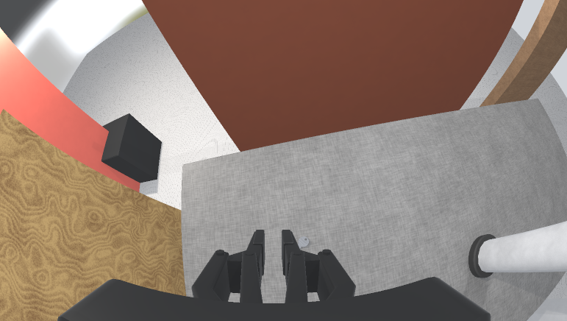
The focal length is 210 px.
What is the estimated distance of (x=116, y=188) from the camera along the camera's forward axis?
0.49 metres

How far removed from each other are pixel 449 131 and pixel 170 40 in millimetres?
740

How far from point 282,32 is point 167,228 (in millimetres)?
785

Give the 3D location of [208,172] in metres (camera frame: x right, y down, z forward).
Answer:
(-0.160, 0.026, 0.429)

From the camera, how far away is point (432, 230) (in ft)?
1.02

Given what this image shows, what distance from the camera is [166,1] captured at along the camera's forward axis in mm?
340

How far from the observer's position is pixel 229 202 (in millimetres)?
395

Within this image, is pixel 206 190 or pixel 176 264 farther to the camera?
pixel 176 264

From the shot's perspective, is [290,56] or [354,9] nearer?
[354,9]

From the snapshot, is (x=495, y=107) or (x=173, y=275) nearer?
(x=495, y=107)

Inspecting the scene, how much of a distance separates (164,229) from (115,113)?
69.08 inches

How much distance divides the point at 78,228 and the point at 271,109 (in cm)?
74.7

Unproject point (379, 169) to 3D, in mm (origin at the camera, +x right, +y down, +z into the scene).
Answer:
(185, 18, 379)

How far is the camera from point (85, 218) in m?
0.35

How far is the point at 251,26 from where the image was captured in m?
0.46

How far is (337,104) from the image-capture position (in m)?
0.81

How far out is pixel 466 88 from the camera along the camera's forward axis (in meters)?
0.78

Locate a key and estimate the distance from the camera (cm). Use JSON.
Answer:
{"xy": [303, 241], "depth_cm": 34.3}
